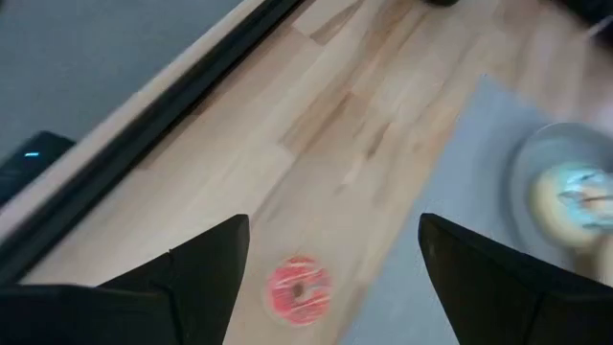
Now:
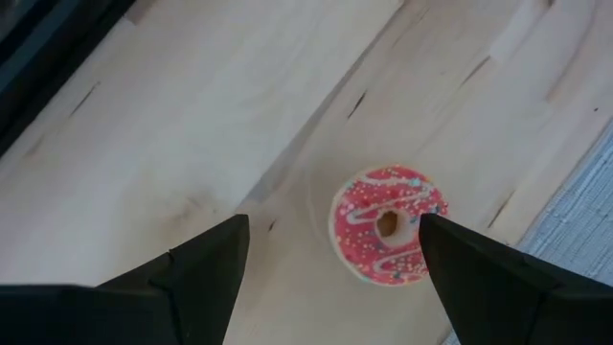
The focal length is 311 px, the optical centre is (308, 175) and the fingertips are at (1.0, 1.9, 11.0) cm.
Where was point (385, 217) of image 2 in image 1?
[296, 284]
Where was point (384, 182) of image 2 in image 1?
[293, 265]
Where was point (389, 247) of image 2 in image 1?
[298, 302]
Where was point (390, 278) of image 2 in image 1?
[299, 319]
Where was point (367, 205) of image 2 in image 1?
[286, 278]
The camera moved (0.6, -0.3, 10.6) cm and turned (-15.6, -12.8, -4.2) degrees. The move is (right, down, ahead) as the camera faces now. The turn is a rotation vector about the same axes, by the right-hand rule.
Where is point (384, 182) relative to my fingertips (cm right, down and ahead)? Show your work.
Match in image 1: (293, 265)
Lens distortion: small
With the camera's turn undone = (293, 265) rotated by (15.6, 12.8, 4.2) degrees = (359, 179)
Shift in x = 359 − 384 = -25 px
Pixels from centre = 359 − 308 = 51 px
Depth = (focal length × move right − pixels from centre × move ahead) ÷ shift = (311 × 0.6 − 51 × 10.6) ÷ (-25) = (186.6 − 540.6) ÷ (-25) = -354 ÷ (-25) = 14.2 cm
Right of the camera = (x − centre x) × depth ÷ focal length = (384 − 308) × 14.2 ÷ 311 = 3.5 cm
Down from the camera = (y − centre y) × depth ÷ focal length = (182 − 175) × 14.2 ÷ 311 = 0.3 cm
Offset = (right, down, depth) − fingertips = (3.5, 0.3, 14.2) − (1.0, 1.9, 11.0) = (2.5, -1.6, 3.2) cm
Between the fingers? no
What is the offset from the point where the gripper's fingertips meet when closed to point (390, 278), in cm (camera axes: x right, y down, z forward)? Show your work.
Match in image 1: (299, 319)
Lens distortion: small
With the camera's turn undone = (299, 319) rotated by (15.6, 12.8, 4.2) degrees = (361, 228)
Shift in y = 228 − 278 = -50 px
Pixels from centre = 228 − 175 = 53 px
Depth = (focal length × move down − pixels from centre × move ahead) ÷ shift = (311 × (-0.3) − 53 × 10.6) ÷ (-50) = (-93.3 − 561.8) ÷ (-50) = -655.1 ÷ (-50) = 13.1 cm
Right of the camera = (x − centre x) × depth ÷ focal length = (390 − 308) × 13.1 ÷ 311 = 3.5 cm
Down from the camera = (y − centre y) × depth ÷ focal length = (278 − 175) × 13.1 ÷ 311 = 4.3 cm
Offset = (right, down, depth) − fingertips = (3.5, 4.3, 13.1) − (1.0, 1.9, 11.0) = (2.5, 2.4, 2.1) cm
Between the fingers? no
